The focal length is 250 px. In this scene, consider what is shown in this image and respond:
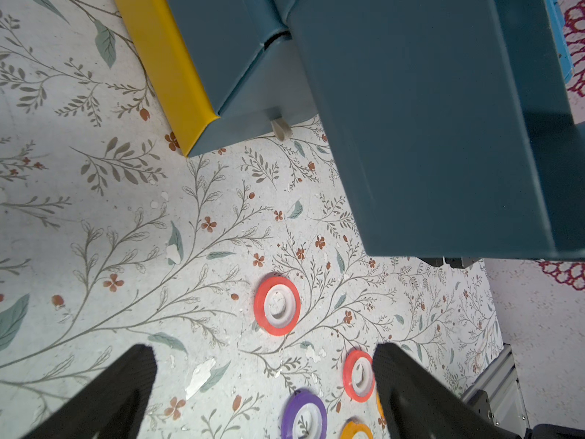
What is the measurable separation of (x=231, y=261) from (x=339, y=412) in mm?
208

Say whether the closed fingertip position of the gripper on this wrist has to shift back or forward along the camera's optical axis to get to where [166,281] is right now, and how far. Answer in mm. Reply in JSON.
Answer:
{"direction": "forward", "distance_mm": 100}

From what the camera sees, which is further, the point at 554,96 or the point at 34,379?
the point at 554,96

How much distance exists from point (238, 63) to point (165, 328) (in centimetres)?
18.7

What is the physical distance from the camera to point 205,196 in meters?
0.227

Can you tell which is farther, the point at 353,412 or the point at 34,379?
the point at 353,412

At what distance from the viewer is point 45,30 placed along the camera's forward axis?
6.70 inches

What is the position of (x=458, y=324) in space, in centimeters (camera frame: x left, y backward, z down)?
(-32.2, -51.3, 19.2)

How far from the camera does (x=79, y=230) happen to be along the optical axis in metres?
0.165

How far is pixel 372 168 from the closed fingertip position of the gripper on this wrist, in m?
0.080

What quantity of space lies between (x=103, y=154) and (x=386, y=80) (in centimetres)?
20.4

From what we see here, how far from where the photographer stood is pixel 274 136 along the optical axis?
0.950ft

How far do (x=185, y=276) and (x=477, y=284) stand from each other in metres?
0.656

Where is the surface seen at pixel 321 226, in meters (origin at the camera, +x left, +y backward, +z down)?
(-0.035, -0.314, 0.008)

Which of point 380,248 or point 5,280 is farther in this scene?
point 5,280

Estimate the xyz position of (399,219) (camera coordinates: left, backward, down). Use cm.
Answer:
(-4.1, -10.0, 0.0)

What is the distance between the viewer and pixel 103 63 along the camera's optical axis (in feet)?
0.629

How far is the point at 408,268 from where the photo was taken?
0.422m

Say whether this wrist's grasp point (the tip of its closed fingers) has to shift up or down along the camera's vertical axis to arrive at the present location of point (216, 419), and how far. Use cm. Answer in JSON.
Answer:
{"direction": "down", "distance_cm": 10.9}

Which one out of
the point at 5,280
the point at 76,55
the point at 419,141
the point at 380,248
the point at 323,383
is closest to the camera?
the point at 419,141

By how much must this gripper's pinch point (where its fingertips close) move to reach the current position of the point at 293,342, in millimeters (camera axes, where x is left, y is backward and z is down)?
(-8, -168, 73)

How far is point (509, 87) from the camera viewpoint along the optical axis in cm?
6.8

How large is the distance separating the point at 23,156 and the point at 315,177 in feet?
0.888

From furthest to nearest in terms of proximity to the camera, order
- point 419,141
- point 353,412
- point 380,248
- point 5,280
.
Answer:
point 353,412, point 5,280, point 380,248, point 419,141

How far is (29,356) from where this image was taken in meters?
0.140

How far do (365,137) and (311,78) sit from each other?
3.4cm

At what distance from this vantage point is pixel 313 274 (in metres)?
0.294
